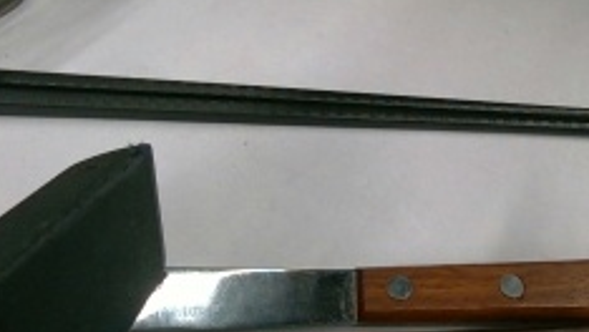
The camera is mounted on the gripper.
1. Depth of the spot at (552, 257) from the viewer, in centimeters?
14.0 centimeters or so.
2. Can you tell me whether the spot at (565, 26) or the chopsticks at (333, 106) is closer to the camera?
the chopsticks at (333, 106)
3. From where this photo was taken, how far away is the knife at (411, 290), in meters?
Somewhere near 0.125 meters.
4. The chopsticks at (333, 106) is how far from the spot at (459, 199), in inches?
I'd say 1.8 inches.
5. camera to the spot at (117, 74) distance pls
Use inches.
Close to 7.0 inches.
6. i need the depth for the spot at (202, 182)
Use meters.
Approximately 0.155 meters.
